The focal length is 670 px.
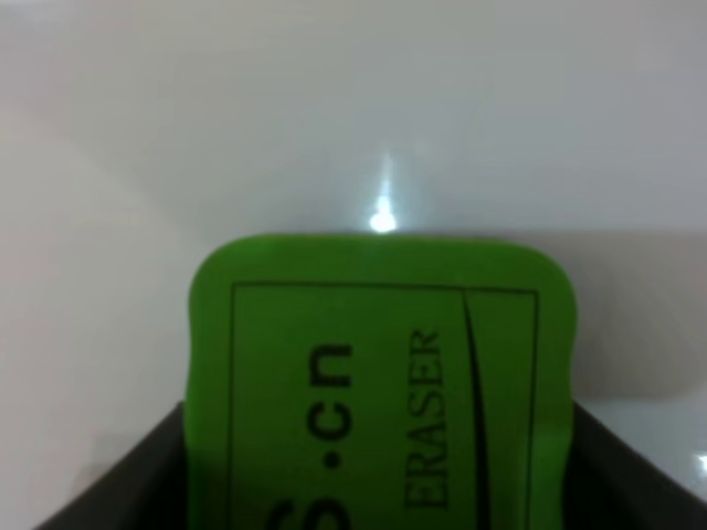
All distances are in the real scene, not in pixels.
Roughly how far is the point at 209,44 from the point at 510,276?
0.071m

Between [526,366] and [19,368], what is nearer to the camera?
[526,366]

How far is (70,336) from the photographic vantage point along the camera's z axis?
134mm

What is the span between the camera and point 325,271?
0.095 m

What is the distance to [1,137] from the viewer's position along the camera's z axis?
0.129 m

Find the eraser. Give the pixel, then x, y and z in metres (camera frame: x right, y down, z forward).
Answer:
[381,387], at (0.004, 0.017, 0.095)

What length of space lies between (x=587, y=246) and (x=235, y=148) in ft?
0.228

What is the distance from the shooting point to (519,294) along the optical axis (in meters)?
0.096

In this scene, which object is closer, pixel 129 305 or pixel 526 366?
pixel 526 366

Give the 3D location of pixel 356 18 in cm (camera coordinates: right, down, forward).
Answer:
(0.0, -4.6, 12.5)

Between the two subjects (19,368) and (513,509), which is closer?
(513,509)

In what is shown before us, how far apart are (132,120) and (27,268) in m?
0.036

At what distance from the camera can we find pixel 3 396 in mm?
135

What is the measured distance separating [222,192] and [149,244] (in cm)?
1.8

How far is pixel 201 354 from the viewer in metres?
0.094

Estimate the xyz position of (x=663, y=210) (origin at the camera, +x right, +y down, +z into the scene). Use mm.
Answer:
(58, -11, 128)

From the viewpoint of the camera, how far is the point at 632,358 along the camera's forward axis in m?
0.133

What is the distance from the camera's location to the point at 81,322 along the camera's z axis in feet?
0.437
